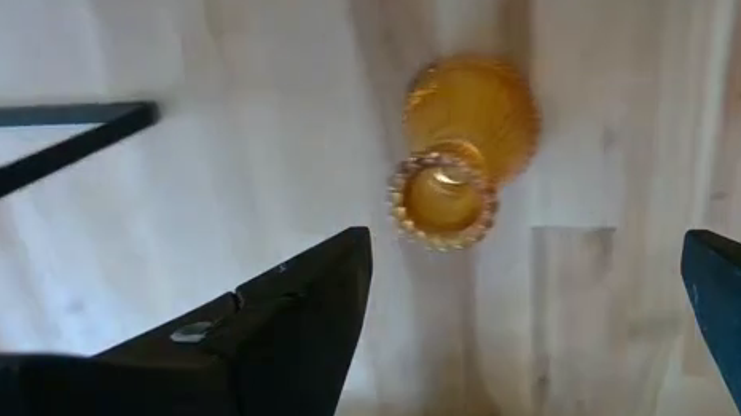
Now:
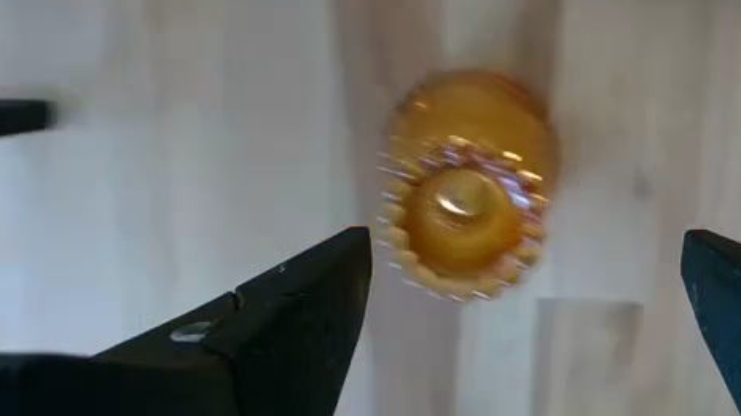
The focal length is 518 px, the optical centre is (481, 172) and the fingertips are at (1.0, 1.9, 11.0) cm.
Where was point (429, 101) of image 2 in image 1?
[434, 84]
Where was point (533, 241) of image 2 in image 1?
[488, 211]
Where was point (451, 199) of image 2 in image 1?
[442, 174]
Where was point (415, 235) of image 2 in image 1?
[412, 210]
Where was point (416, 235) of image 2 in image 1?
[413, 210]
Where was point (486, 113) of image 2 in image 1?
[474, 95]
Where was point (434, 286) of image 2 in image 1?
[430, 243]
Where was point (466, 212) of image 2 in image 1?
[454, 182]
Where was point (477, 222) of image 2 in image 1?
[461, 190]
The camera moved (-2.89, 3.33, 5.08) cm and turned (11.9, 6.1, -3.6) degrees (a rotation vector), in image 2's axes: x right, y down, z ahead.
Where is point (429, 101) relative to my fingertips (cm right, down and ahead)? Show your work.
Same point in image 1: (434, 84)
Lens distortion: small
Without the rotation = (434, 84) rotated by (-11.9, -6.1, 3.6) degrees = (381, 187)
Parallax in y = 187 − 101 = 86 px
Pixels from centre = 187 − 172 = 15 px
Depth = (focal length × move down − pixels from centre × move ahead) ÷ parallax = (518 × 3.33 − 15 × 5.08) ÷ 86 = (1724.94 − 76.2) ÷ 86 = 1648.74 ÷ 86 = 19.2 cm
Right of the camera = (x − centre x) × depth ÷ focal length = (429 − 481) × 19.2 ÷ 518 = -1.9 cm
Down from the camera = (y − centre y) × depth ÷ focal length = (101 − 172) × 19.2 ÷ 518 = -2.6 cm
Offset = (right, down, depth) − fingertips = (-1.9, -2.6, 19.2) − (1.0, 1.9, 11.0) = (-2.9, -4.5, 8.2) cm
Would closing now pinch that exact spot? no
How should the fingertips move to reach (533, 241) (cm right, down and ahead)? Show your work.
Same point in image 1: (488, 211)
Lens distortion: small
Without the rotation = (488, 211) rotated by (-11.9, -6.1, 3.6) degrees = (426, 322)
Parallax in x = 426 − 533 = -107 px
Pixels from centre = 426 − 481 = -55 px
Depth = (focal length × move right − pixels from centre × move ahead) ÷ parallax = (518 × (-2.89) − (-55) × 5.08) ÷ (-107) = (-1497.02 − (-279.4)) ÷ (-107) = -1217.62 ÷ (-107) = 11.4 cm
Right of the camera = (x − centre x) × depth ÷ focal length = (533 − 481) × 11.4 ÷ 518 = 1.1 cm
Down from the camera = (y − centre y) × depth ÷ focal length = (241 − 172) × 11.4 ÷ 518 = 1.5 cm
Offset = (right, down, depth) − fingertips = (1.1, 1.5, 11.4) − (1.0, 1.9, 11.0) = (0.1, -0.4, 0.4) cm
Would closing now pinch that exact spot? maybe
